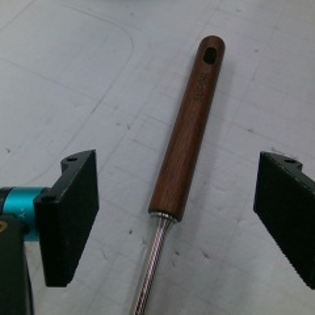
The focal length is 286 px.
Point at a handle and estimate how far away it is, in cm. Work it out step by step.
Pixel: (189, 125)
Edges: (174, 122), (203, 130)
Apparent span = sqrt((203 - 174)^2 + (130 - 122)^2) = 30 px
Real span: about 1.7 cm
Distance = focal length * real span / apparent span = 286 * 1.7 / 30 = 16.2 cm
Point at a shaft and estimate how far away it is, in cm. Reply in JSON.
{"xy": [151, 263], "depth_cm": 13.7}
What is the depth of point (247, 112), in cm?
18.0
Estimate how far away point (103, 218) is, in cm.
14.8
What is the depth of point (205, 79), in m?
0.170
